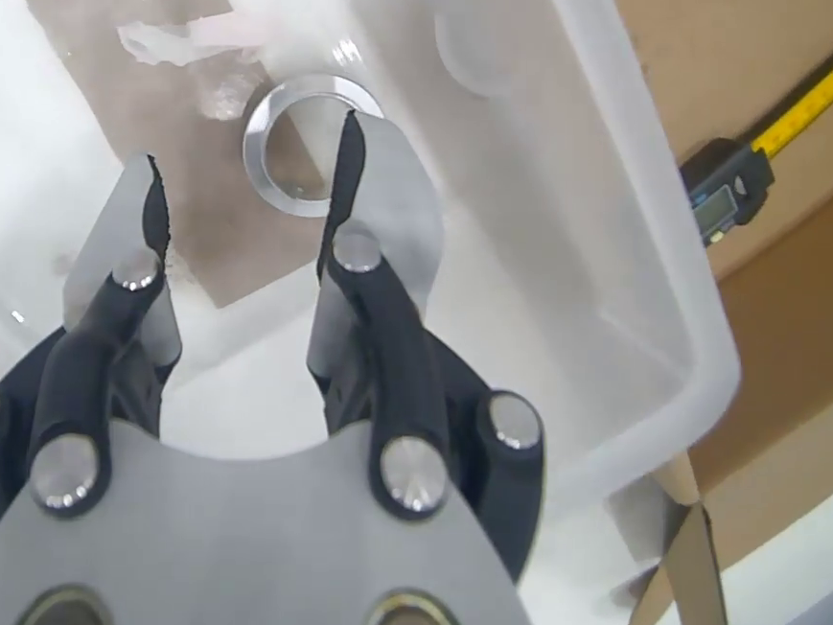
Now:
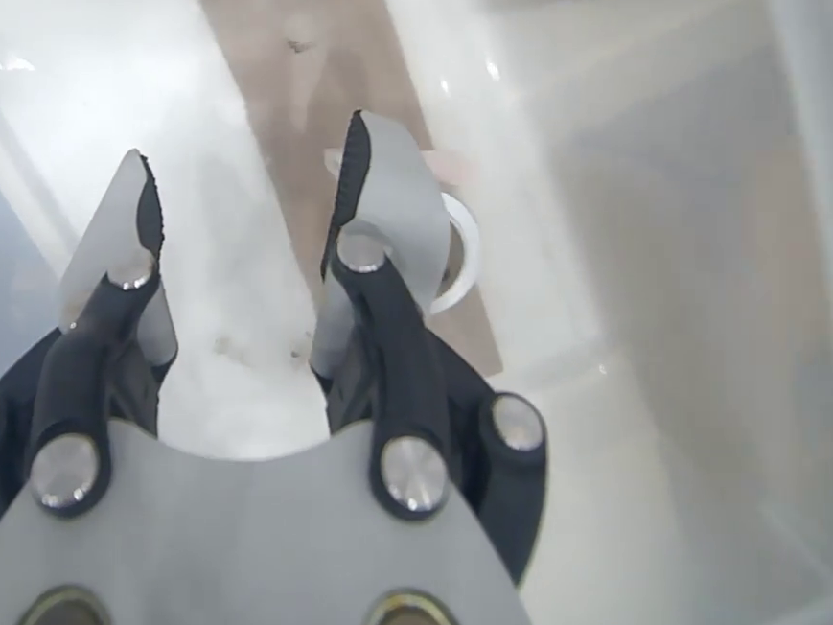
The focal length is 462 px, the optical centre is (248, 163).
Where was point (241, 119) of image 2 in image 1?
[21, 8]
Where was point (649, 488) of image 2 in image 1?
[527, 338]
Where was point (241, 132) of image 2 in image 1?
[24, 22]
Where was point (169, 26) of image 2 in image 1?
out of view
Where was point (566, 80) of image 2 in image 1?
out of view
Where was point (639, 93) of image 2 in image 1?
out of view
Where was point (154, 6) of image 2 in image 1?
out of view
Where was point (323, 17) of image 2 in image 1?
out of view
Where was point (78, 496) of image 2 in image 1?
on the gripper
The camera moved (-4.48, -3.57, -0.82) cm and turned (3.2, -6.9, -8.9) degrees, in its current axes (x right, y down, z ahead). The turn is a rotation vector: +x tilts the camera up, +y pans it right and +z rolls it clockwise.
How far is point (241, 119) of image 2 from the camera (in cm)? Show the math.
In image 1: (21, 8)
Lens distortion: small
Without the rotation = (21, 8) rotated by (-3.2, 6.9, 8.9) degrees = (112, 16)
Parallax in x = 112 - 241 = -129 px
Pixels from centre = 112 - 248 = -136 px
Depth = (focal length · move right - pixels from centre · move ahead) / parallax = (462 · (-4.48) - (-136) · (-0.82)) / (-129) = (-2069.76 - 111.52) / (-129) = -2181.28 / (-129) = 16.9 cm
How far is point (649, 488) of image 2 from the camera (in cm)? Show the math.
In image 1: (527, 338)
Lens distortion: too large to triangulate
Depth ≈ 18.9 cm
